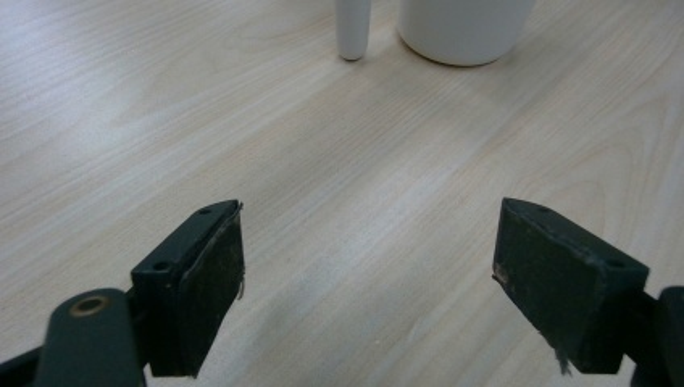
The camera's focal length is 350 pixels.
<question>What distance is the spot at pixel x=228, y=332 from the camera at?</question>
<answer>11.9 cm.</answer>
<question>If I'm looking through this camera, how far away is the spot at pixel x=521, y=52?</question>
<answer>20.4 cm.</answer>
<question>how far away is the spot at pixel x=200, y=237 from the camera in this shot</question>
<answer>7.7 cm.</answer>
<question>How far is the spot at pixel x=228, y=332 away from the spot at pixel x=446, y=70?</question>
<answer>16.9 cm.</answer>
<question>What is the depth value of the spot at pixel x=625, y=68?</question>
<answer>19.6 cm.</answer>
